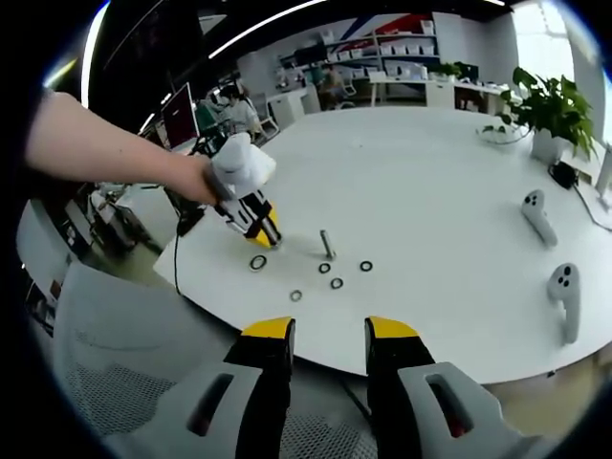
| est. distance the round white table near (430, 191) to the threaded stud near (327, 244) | 25.0 cm |
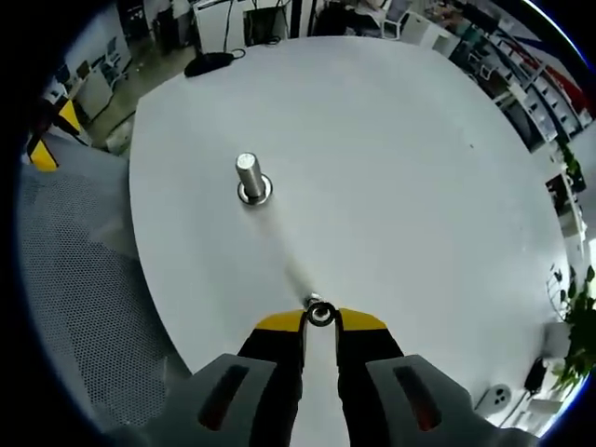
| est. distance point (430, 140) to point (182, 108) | 42.3 cm |
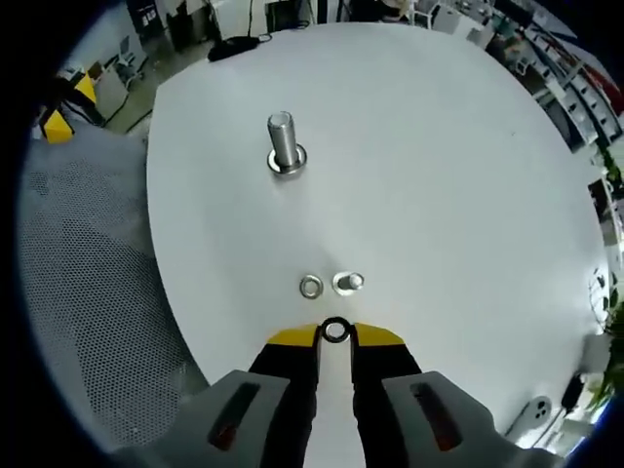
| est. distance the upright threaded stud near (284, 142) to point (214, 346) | 18.2 cm |
